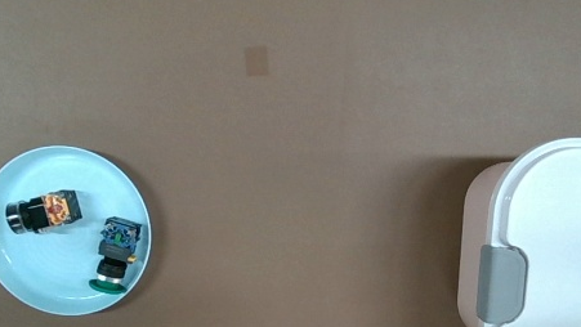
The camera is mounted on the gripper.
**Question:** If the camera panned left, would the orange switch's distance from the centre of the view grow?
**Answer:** no

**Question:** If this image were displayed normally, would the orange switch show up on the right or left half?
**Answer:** left

